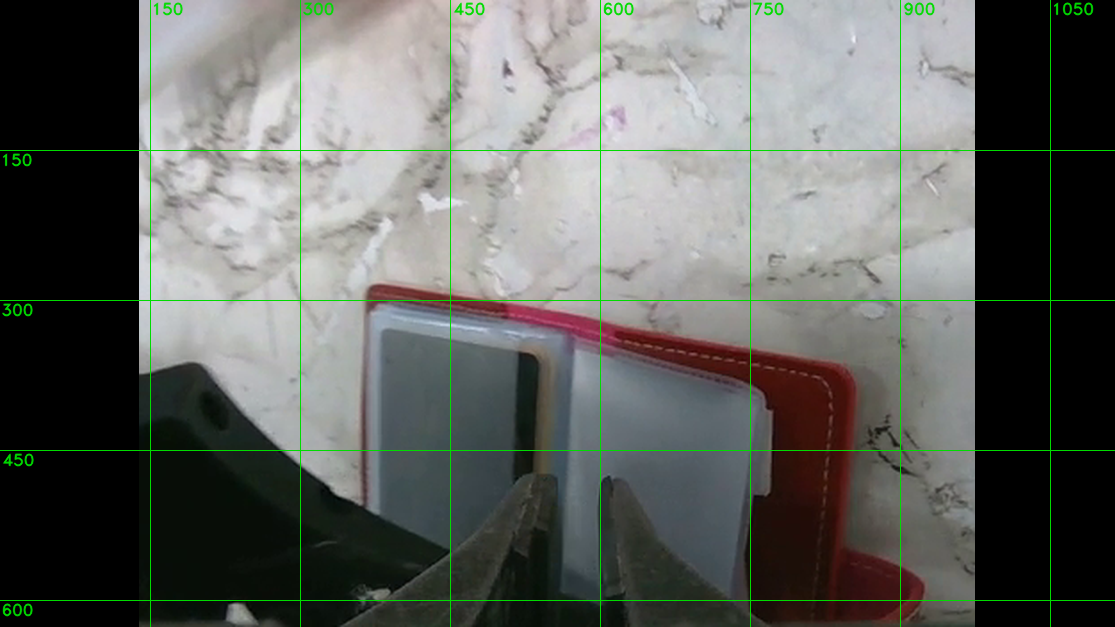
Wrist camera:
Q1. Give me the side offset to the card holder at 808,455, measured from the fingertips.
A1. right: 1.9 inches

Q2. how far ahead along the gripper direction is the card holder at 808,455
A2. 0.5 inches

